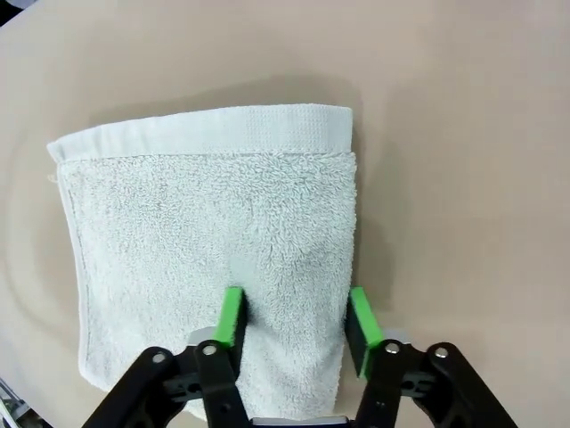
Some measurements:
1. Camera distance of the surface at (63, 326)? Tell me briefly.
From the viewpoint of this photo, the surface at (63, 326) is 246 mm away.
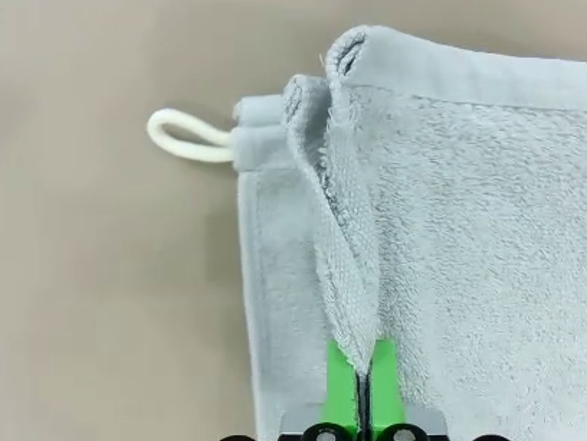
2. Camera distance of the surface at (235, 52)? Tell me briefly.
From the viewpoint of this photo, the surface at (235, 52) is 203 mm away.
